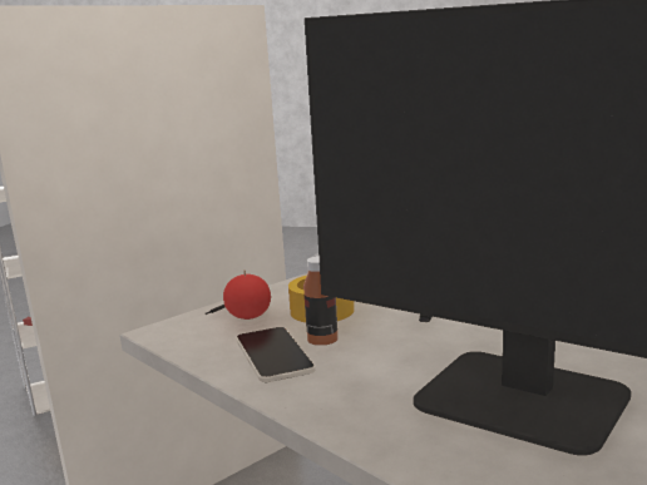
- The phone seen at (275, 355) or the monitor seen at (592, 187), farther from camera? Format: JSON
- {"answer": "phone"}
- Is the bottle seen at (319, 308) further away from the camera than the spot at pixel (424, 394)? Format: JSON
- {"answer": true}
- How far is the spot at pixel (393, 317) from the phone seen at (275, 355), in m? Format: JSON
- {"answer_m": 0.220}
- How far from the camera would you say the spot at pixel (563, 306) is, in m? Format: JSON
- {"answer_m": 0.751}
